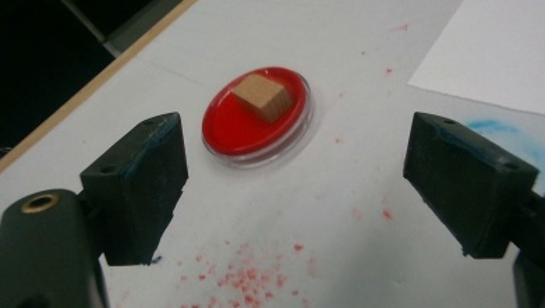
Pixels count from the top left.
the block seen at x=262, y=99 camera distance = 17.9 centimetres
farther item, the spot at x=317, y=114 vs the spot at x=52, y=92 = the spot at x=52, y=92
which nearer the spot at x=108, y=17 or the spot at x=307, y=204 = the spot at x=307, y=204
